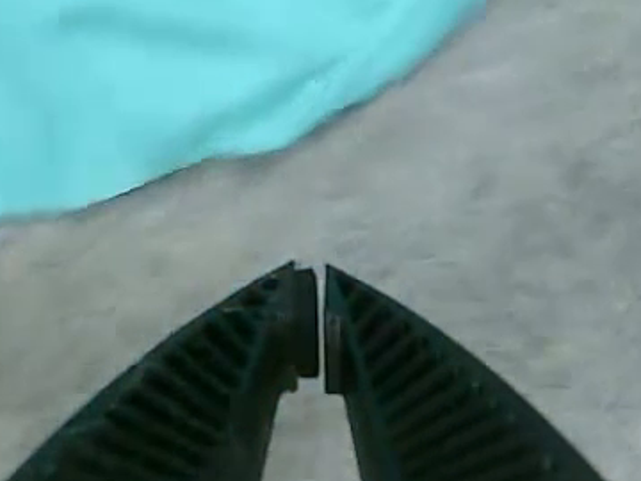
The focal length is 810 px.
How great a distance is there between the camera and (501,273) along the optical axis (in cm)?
28.4

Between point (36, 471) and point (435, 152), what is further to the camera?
point (435, 152)

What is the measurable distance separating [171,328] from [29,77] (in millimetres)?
91

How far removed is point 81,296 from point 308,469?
4.12 inches

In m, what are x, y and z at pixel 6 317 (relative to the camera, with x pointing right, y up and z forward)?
(-0.098, -0.024, 0.261)

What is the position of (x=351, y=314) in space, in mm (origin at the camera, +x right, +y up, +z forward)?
(5, -11, 126)

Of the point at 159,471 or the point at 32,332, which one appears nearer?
the point at 159,471

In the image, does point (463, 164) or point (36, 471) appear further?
point (463, 164)

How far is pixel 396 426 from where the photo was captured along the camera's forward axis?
10.1 centimetres

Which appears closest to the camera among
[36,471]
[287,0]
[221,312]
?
[36,471]

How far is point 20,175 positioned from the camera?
0.798 ft

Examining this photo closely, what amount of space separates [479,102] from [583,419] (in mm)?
140

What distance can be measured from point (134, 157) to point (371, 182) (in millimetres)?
74

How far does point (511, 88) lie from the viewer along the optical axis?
0.837 feet

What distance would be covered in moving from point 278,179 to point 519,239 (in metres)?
0.088

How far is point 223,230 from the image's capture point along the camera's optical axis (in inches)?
10.23

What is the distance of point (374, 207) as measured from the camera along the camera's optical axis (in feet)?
0.869

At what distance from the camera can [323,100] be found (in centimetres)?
24.8

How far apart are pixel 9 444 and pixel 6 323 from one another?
1.82 inches

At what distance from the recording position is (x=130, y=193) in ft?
0.822

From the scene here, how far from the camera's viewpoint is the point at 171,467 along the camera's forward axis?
0.093 m

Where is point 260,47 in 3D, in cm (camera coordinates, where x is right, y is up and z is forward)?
(-1.8, 5.7, 23.8)

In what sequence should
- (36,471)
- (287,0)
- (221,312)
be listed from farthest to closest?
(287,0), (221,312), (36,471)
